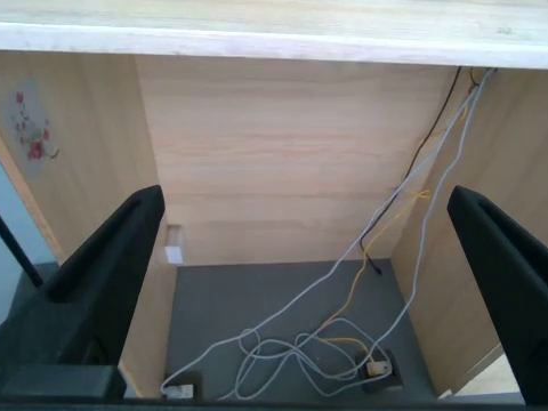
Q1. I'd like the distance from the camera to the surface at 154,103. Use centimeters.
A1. Approximately 77.4 cm.

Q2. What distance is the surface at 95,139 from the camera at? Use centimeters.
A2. Around 51.9 cm.

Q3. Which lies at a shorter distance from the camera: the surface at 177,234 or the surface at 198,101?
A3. Should be the surface at 198,101.

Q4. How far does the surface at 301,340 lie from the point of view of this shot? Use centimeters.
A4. Somewhere near 106.1 cm.

